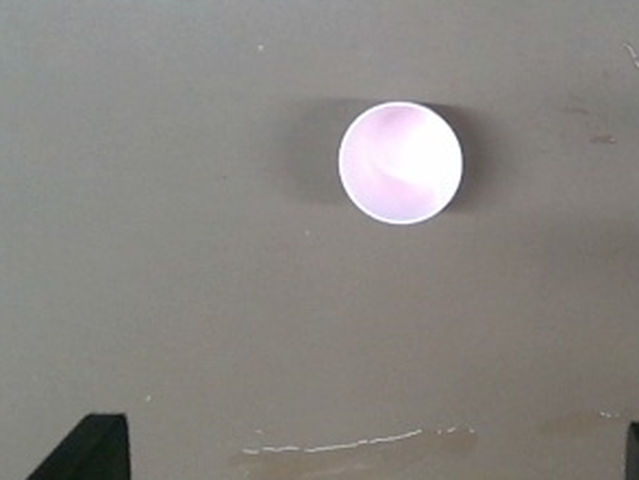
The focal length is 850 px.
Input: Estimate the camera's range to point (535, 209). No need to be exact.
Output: Maybe 24in.
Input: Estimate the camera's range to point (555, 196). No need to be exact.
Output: Maybe 23in.
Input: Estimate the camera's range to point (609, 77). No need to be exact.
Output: Maybe 22in.
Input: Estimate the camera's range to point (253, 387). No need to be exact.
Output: Maybe 26in.
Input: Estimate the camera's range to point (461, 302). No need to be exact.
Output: Maybe 25in.
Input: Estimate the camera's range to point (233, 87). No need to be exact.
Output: Maybe 24in.
